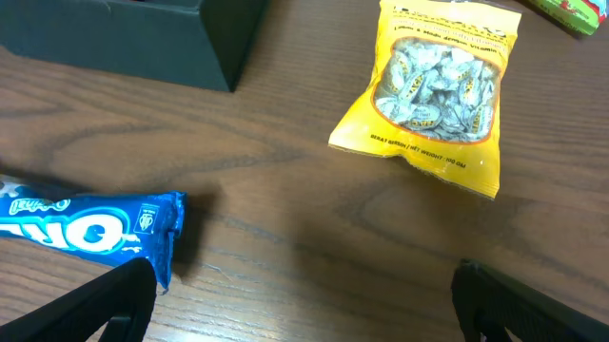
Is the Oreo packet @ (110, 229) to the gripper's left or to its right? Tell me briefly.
Left, as far as I can tell.
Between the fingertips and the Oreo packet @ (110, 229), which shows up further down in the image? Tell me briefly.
In the image, the fingertips appear further down.
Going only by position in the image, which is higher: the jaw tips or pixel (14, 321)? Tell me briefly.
In the image, the jaw tips appear higher than pixel (14, 321).
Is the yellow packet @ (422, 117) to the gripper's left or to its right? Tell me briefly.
Right, as far as I can tell.
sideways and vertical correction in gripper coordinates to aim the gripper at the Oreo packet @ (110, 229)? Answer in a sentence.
It's 0.105 metres left and 0.029 metres down in the gripper's frame.
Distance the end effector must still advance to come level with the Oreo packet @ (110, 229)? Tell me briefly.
Roughly 0.067 metres.
